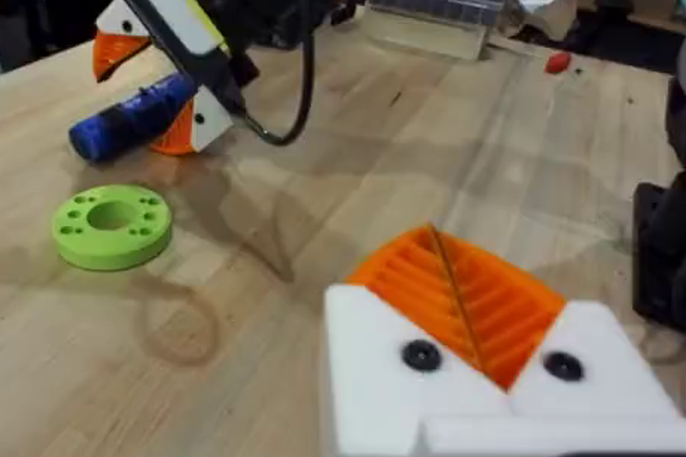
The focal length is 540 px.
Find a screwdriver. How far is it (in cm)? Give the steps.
Position in the image: (134, 116)
Endpoints: (125, 100), (148, 142)
Span in pixels = sqrt((148 - 125)^2 + (142 - 100)^2) = 48 px
Physical span: about 4.5 cm
Distance from the camera = focal length * physical span / span in pixels = 540 * 4.5 / 48 = 50.6 cm
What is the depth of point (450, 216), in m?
0.493
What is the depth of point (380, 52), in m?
0.808
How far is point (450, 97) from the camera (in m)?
0.699
